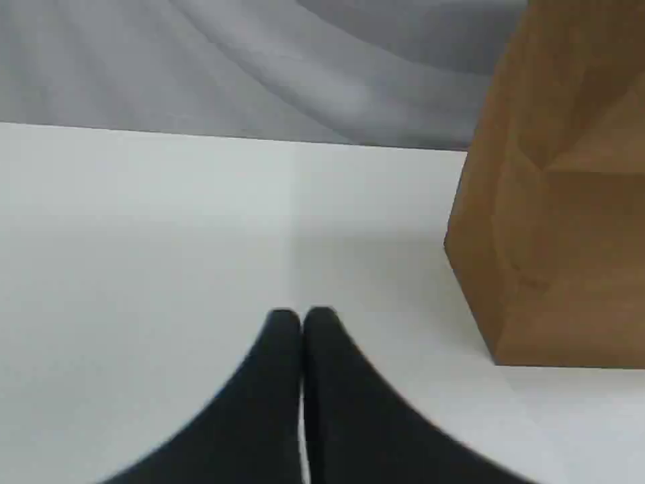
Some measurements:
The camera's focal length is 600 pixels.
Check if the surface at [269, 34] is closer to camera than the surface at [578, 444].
no
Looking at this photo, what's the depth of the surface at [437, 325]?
42.1cm
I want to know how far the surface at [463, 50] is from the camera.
117.5cm
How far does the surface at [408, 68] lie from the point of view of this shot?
118.9cm
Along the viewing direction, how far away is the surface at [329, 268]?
46.6cm
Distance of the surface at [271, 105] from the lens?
121.3cm
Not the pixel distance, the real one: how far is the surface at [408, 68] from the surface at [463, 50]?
10.7cm
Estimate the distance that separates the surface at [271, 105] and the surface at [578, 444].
97.8cm
